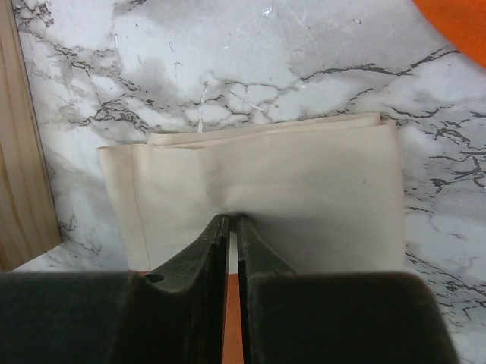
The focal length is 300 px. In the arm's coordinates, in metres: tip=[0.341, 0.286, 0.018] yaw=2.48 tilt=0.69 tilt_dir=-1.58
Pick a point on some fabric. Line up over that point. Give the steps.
Fabric: at (317, 185)
Where the gripper would land: (238, 218)
Error right in the picture ≈ 0.039 m
Error up in the picture ≈ 0.023 m
Picture right, in the arm's axes = (cos(yaw), sin(yaw)) = (cos(2.48), sin(2.48)) = (-0.789, 0.614)
Picture up, in the arm's axes = (-sin(yaw), cos(yaw)) = (-0.614, -0.789)
Move = error right * picture right + error up * picture up = 0.039 * (-0.789, 0.614) + 0.023 * (-0.614, -0.789) = (-0.045, 0.006) m
Target = tip + move = (0.341, 0.286) + (-0.045, 0.006) = (0.296, 0.292) m
Distance to move = sqrt((-0.045)^2 + 0.006^2) = 0.045 m
Lined up before the move (within 0.02 m)? 0.045 >= 0.02, so no
